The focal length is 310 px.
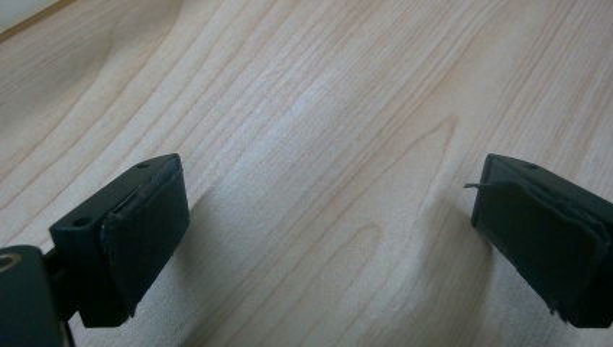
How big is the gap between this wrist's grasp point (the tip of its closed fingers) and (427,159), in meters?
0.032

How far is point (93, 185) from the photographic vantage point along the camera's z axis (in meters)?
0.102

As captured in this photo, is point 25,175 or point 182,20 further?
point 182,20

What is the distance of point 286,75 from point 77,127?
77mm

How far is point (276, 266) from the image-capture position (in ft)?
0.302

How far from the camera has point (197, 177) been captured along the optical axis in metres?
0.103

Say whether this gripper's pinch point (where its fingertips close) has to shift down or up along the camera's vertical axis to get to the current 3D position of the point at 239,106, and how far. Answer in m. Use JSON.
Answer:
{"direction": "up", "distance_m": 0.026}

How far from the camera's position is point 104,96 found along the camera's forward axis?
11.6 cm

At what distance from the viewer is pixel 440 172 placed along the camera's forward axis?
104 mm

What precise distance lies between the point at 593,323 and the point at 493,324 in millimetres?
31

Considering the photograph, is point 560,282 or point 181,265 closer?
point 560,282

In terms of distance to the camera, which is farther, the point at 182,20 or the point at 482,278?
the point at 182,20

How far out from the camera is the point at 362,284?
0.090 meters

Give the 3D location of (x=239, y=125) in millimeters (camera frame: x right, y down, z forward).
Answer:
(-24, -17, 111)

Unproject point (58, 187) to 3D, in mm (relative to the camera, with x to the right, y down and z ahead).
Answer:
(-81, 4, 102)

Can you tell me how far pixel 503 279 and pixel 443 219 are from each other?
23mm

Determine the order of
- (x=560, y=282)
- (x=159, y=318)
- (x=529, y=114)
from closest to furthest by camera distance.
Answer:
(x=560, y=282) < (x=159, y=318) < (x=529, y=114)

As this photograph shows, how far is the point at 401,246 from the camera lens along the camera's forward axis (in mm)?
94

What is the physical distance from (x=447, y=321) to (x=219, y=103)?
102 mm

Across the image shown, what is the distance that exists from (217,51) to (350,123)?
61mm

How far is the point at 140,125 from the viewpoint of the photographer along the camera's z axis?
0.111 m

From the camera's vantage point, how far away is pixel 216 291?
0.293 ft

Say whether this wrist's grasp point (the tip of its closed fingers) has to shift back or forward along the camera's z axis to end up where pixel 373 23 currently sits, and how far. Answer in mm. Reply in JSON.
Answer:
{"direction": "forward", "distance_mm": 19}

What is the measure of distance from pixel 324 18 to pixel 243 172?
0.077 meters

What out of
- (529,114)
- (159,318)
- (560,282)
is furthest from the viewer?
(529,114)

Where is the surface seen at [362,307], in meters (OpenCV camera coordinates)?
(0.016, 0.037, 0.088)

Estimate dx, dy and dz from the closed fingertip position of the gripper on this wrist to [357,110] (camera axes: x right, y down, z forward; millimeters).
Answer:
(9, -25, 2)
